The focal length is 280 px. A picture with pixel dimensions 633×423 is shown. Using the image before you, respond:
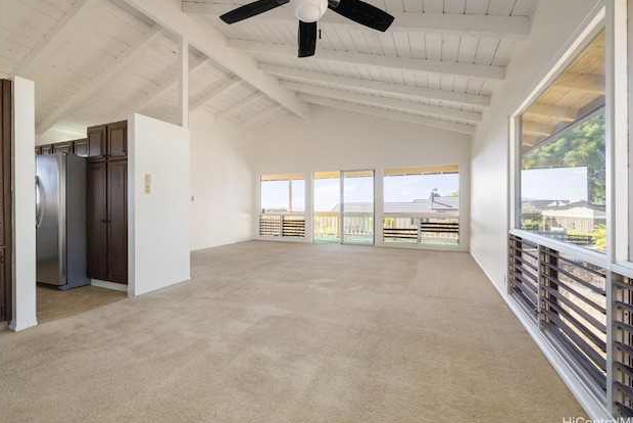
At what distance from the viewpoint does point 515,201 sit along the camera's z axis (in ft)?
10.2

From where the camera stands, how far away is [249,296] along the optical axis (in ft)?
11.3

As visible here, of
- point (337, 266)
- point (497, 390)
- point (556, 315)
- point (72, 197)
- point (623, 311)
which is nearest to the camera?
point (623, 311)

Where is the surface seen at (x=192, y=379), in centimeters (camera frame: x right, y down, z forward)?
(-79, 107, 183)

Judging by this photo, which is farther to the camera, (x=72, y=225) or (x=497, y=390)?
(x=72, y=225)

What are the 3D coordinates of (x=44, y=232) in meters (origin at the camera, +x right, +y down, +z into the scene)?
(-3.66, 0.28, 3.85)

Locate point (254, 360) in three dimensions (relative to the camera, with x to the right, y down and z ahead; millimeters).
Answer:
(-445, 1072, 2054)

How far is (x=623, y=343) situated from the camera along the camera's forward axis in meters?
1.35

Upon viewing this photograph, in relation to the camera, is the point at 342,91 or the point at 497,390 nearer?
the point at 497,390

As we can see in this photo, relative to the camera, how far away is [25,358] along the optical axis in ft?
6.92

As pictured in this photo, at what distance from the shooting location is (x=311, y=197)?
8219 mm

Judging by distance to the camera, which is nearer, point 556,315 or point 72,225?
point 556,315

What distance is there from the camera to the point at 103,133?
3892mm

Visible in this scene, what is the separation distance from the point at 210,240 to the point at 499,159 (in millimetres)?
6533

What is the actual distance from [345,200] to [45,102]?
21.4ft

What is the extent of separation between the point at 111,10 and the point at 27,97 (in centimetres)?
196

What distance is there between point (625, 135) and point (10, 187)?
441cm

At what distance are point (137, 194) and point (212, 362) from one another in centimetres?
249

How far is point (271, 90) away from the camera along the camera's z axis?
632 cm

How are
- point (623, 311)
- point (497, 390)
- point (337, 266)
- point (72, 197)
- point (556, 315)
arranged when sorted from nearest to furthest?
point (623, 311), point (497, 390), point (556, 315), point (72, 197), point (337, 266)

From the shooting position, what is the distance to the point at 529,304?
2.71 m

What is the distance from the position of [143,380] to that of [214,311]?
1.17 metres

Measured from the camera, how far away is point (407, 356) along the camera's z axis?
209 centimetres
